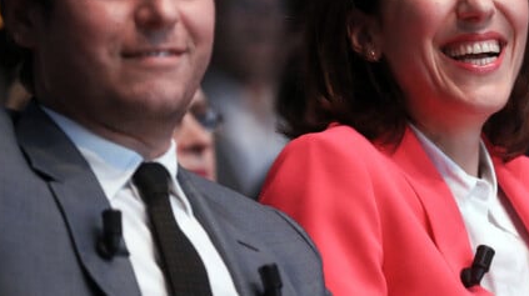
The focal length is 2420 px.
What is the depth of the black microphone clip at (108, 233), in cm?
368.0
